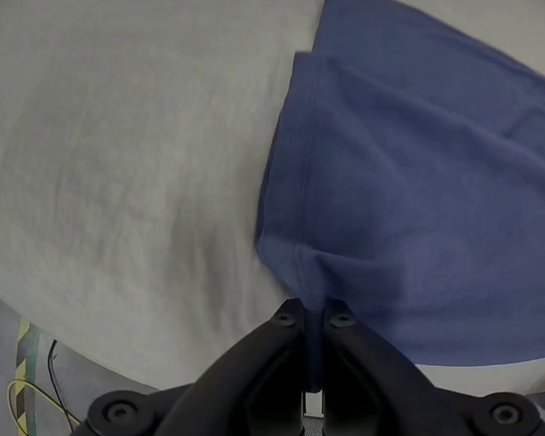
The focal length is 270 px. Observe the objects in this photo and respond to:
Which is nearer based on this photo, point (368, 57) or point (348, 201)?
point (348, 201)

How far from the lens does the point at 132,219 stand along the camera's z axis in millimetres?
126

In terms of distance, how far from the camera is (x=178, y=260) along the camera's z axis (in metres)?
0.121

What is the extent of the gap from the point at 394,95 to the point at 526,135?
0.134 m

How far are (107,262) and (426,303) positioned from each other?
0.162 m

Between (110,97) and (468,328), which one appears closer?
(468,328)

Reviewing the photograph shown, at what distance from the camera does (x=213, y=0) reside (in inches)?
7.26

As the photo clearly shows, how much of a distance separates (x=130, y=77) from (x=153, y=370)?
0.569 ft

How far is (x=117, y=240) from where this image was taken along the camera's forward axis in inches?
4.83

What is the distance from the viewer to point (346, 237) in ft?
0.418

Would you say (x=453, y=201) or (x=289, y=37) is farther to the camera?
(x=289, y=37)

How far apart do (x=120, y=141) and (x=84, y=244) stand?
2.36 inches

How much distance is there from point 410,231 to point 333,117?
7.7cm

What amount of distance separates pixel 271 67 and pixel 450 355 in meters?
0.207

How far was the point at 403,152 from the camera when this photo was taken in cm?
14.3

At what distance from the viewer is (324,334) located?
0.277 ft

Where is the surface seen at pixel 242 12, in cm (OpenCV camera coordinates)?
(-3.0, -16.3, 17.8)

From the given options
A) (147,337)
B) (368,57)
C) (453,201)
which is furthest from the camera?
(368,57)

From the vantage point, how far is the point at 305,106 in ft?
0.485

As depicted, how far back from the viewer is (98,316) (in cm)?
11.3

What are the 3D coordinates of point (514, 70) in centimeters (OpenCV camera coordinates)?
(24.9, -14.8, 17.5)

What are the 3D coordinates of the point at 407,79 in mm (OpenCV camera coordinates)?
(95, -99, 161)

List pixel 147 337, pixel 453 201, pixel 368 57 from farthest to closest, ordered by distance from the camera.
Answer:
pixel 368 57
pixel 453 201
pixel 147 337
